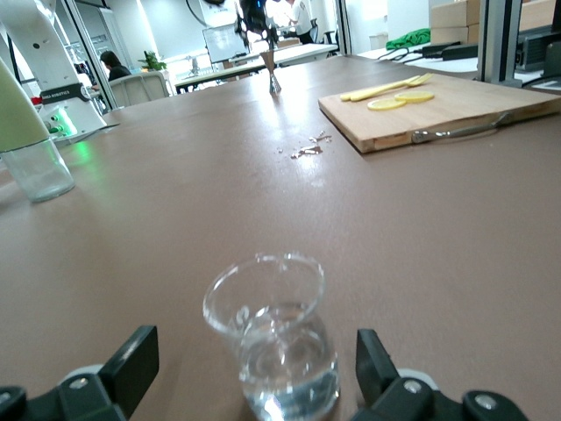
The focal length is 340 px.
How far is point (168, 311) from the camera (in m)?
0.223
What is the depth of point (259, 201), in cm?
34.8
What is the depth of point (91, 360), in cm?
19.9
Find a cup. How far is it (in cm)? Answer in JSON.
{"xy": [36, 166], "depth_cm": 50.0}
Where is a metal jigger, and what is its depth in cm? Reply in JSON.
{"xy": [267, 54], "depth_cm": 92.2}
